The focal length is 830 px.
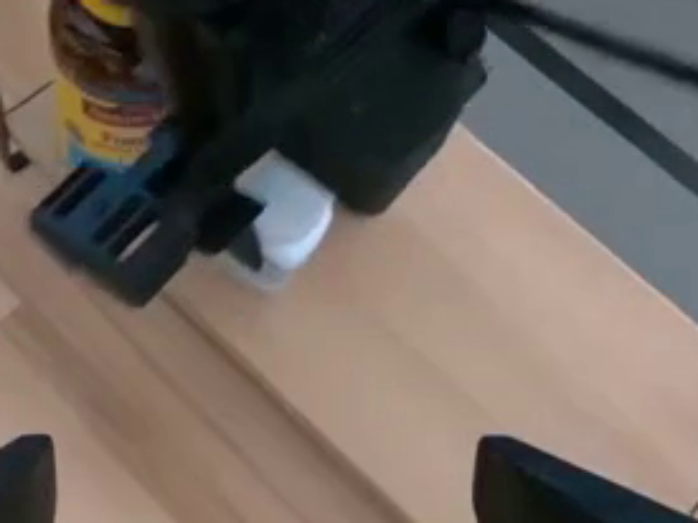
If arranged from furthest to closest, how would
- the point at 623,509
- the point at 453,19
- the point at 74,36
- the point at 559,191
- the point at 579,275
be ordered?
1. the point at 559,191
2. the point at 579,275
3. the point at 74,36
4. the point at 453,19
5. the point at 623,509

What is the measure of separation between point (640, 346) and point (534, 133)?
1314 mm

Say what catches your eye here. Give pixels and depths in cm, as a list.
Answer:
- light-wood shelf (536, 321): 47.0 cm

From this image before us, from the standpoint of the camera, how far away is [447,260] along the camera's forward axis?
471mm

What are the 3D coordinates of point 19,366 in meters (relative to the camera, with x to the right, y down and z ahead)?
(-0.179, 0.057, 0.423)

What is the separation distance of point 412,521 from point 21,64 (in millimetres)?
362

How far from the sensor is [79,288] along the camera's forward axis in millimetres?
453

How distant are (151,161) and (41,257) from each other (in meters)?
0.198

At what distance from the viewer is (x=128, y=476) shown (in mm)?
415

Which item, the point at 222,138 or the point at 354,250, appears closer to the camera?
the point at 222,138

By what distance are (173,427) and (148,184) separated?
191 mm

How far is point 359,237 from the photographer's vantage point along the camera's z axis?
1.519 ft

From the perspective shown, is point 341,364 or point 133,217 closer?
point 133,217

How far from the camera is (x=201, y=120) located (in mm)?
280

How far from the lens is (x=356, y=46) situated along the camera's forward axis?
10.41 inches

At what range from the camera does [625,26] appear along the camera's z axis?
1.939 metres

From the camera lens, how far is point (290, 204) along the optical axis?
1.189 ft

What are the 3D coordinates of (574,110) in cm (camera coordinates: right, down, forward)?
(44.4, -30.2, 180.1)
